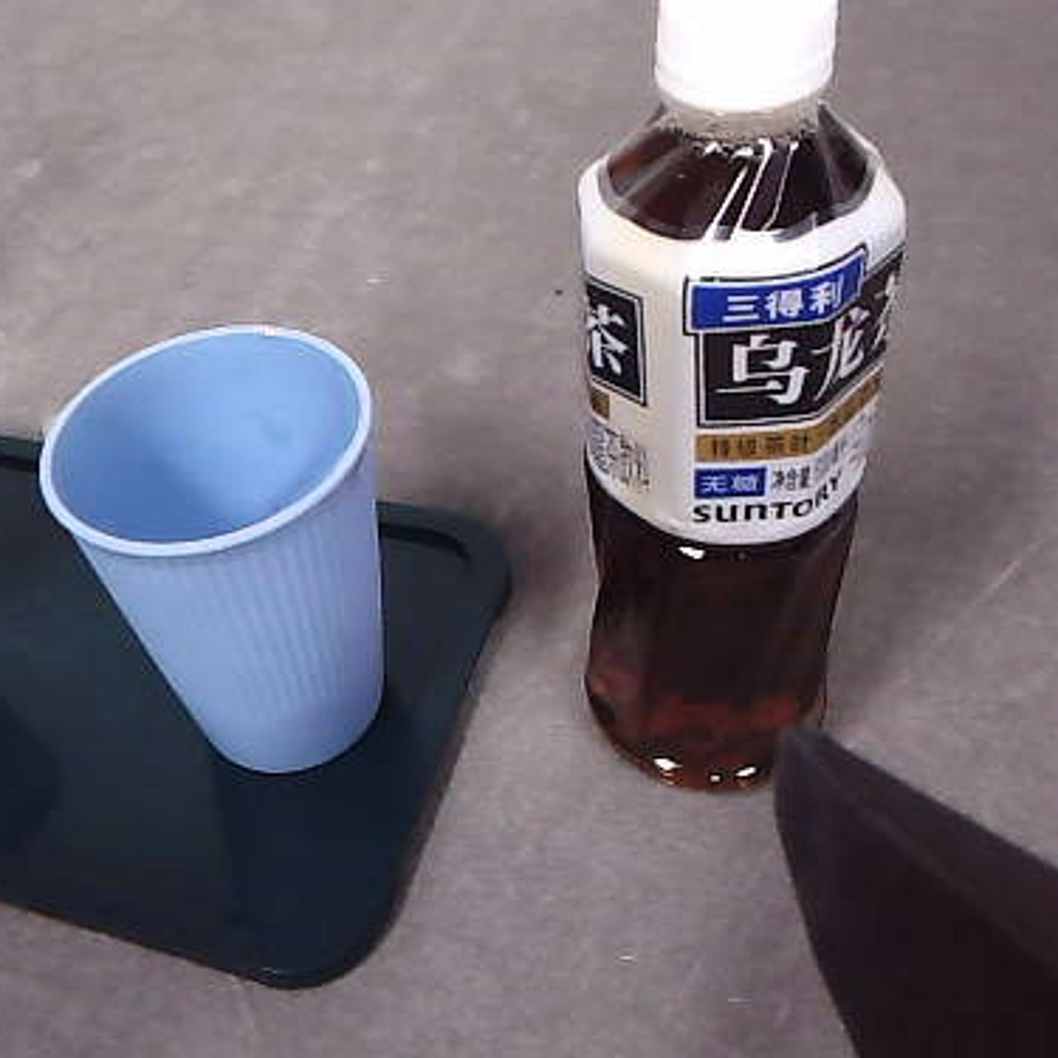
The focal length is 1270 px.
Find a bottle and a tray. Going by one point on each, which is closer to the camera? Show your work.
Bottle: pixel (746, 224), depth ≈ 22.8 cm
Tray: pixel (80, 802), depth ≈ 36.4 cm
Depths: 22.8 < 36.4
Closer: bottle
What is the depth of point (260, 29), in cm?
71.1
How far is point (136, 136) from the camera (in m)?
0.65
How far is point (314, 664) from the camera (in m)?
0.33
